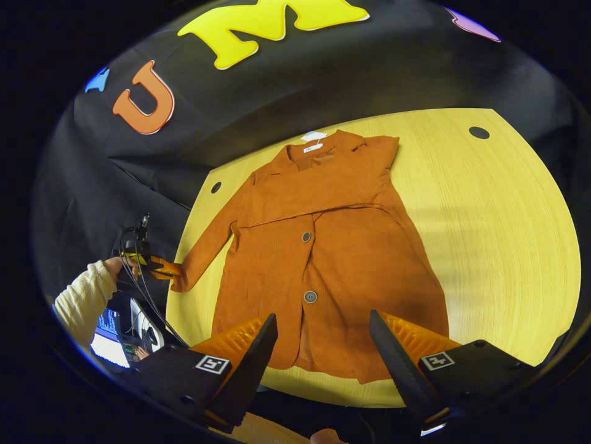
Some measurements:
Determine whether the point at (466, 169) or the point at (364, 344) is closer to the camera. the point at (364, 344)
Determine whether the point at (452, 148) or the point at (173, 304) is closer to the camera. the point at (452, 148)
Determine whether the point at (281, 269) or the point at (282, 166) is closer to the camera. the point at (281, 269)
